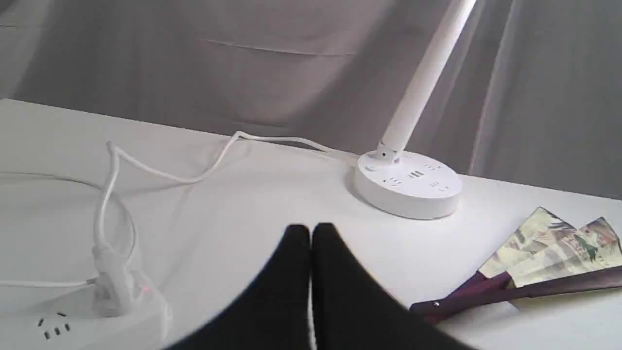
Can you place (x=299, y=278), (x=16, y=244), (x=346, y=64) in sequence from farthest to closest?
(x=346, y=64)
(x=16, y=244)
(x=299, y=278)

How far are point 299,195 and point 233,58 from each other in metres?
1.017

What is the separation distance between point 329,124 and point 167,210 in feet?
3.470

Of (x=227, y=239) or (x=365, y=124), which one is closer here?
(x=227, y=239)

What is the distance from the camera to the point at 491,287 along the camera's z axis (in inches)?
17.55

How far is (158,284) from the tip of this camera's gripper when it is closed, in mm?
327

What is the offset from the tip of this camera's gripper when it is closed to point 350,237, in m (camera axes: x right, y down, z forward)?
(0.050, 0.074, 0.392)

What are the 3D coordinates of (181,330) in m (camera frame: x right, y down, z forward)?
(-0.101, 0.147, 0.359)

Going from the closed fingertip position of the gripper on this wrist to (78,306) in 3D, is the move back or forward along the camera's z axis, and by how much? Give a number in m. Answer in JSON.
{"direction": "forward", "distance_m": 0.202}

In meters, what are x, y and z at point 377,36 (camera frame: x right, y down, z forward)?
(0.231, -0.365, 1.418)

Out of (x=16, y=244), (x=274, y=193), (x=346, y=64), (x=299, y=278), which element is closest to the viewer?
(x=299, y=278)

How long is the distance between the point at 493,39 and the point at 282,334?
54.85 inches

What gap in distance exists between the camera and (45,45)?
1555 mm

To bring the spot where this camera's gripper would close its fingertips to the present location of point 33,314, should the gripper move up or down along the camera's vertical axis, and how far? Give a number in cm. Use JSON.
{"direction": "down", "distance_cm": 8.9}

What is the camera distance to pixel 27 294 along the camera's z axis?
37.0cm

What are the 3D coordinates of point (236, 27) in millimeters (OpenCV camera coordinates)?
(-232, -408, 1465)

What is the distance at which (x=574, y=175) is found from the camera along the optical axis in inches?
52.21

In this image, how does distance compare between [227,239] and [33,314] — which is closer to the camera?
[33,314]

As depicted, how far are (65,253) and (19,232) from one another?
0.063 m

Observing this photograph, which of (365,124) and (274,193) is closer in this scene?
(274,193)

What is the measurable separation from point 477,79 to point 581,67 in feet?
0.884

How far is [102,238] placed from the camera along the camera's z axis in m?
0.353

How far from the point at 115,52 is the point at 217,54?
1.205ft

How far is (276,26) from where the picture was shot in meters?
1.448

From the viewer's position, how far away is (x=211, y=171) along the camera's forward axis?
61.5 centimetres

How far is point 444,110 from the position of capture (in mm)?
1401

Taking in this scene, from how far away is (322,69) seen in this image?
147.4 centimetres
